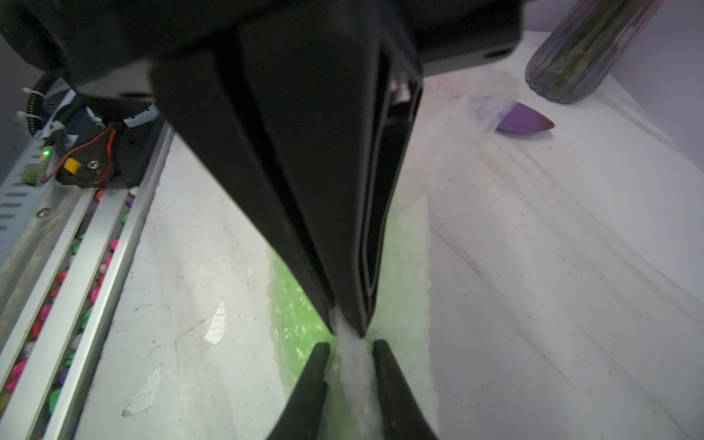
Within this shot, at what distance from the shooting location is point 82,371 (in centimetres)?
17.7

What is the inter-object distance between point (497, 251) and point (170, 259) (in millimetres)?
316

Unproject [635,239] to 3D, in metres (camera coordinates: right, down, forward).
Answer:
(0.333, 0.027, 0.285)

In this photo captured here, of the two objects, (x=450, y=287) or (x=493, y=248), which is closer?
(x=450, y=287)

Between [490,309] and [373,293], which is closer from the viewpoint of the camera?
[373,293]

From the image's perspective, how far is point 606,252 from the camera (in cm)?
27.2

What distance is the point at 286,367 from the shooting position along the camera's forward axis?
190mm

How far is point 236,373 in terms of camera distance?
185 millimetres

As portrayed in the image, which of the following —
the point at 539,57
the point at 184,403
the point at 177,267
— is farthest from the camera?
the point at 539,57

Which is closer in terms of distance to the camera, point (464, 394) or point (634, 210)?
point (464, 394)

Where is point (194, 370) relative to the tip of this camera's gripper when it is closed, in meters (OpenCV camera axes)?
(-0.115, 0.057, 0.088)

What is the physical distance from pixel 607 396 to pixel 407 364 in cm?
17.1

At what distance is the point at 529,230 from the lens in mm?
274

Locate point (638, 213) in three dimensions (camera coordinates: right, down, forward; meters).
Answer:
(0.361, -0.002, 0.305)

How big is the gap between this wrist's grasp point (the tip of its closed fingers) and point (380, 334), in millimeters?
115

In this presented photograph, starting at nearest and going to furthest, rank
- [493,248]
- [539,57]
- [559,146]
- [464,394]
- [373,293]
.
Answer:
[373,293] < [464,394] < [493,248] < [559,146] < [539,57]

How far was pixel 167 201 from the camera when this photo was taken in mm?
244

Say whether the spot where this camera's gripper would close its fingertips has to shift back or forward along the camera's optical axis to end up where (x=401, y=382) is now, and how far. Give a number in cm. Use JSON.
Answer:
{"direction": "back", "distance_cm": 2.3}

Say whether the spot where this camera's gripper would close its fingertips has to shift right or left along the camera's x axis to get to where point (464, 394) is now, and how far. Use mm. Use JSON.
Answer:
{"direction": "right", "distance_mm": 92}

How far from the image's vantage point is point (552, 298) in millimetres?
240

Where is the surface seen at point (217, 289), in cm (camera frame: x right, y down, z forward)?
(-11.2, 5.9, 21.1)

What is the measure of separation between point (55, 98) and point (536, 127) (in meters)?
0.609

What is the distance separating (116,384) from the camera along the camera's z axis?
0.175m

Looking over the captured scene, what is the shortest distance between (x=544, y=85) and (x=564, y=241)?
0.265 meters

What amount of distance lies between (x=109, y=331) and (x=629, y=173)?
60.5 centimetres

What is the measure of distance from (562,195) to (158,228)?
1.474 ft

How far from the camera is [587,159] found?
34.0cm
